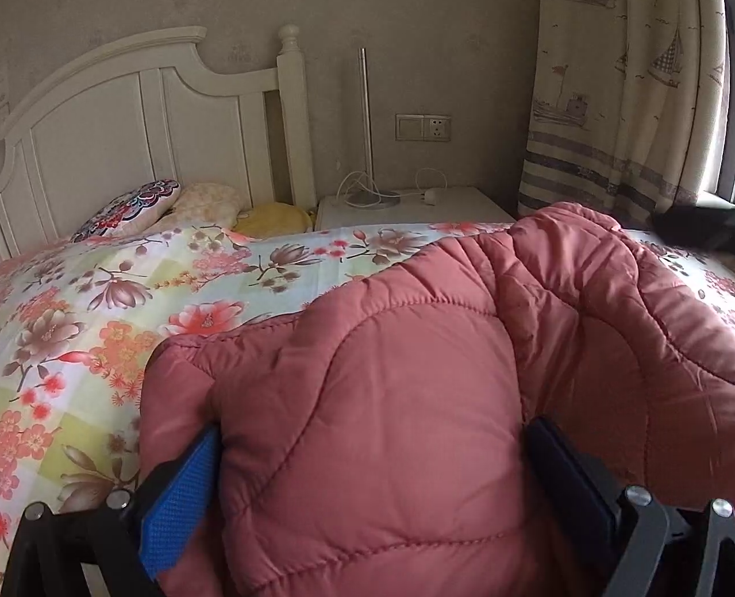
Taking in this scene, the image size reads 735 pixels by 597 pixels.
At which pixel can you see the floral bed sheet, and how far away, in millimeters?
[92, 320], 257 millimeters

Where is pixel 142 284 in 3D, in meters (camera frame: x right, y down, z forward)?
(-0.239, -0.019, 0.322)

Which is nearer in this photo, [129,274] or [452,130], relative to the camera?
[129,274]

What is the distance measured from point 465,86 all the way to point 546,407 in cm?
111.8

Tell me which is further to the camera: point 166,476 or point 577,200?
point 577,200

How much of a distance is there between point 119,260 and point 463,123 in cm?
103.2

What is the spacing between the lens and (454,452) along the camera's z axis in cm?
8.9

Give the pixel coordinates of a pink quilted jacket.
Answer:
[580, 320]

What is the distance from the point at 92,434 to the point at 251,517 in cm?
19.9

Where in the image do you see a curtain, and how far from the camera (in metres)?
(609, 91), 0.592 metres

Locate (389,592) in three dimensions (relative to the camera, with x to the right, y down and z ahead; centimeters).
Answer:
(0.5, 7.0, 6.3)

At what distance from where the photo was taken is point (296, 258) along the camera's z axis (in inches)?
15.62

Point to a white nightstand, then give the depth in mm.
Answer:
(419, 205), 964 mm

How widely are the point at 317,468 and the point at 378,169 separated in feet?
3.564

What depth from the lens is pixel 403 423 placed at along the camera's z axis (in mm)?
92

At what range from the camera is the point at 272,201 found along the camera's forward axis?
1062 mm

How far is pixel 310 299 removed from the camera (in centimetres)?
32.6

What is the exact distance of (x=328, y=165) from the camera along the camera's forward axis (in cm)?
105.1

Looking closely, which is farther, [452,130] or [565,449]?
[452,130]

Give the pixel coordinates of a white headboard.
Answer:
(149, 108)

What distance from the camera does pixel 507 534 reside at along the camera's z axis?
0.076 meters

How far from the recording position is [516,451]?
9.6 cm
